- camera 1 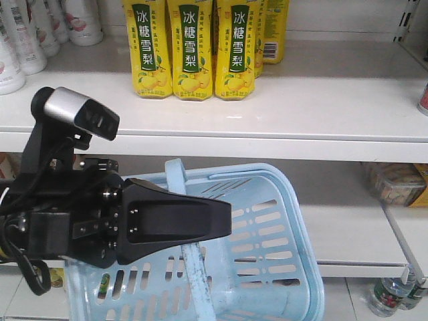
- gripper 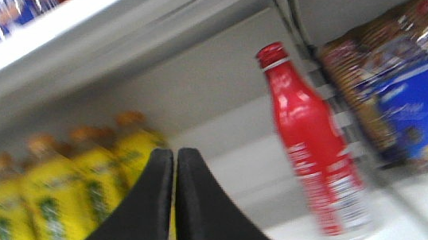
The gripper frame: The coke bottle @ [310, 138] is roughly 5 centimeters across.
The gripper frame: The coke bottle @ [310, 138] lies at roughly 36 centimeters from the camera.
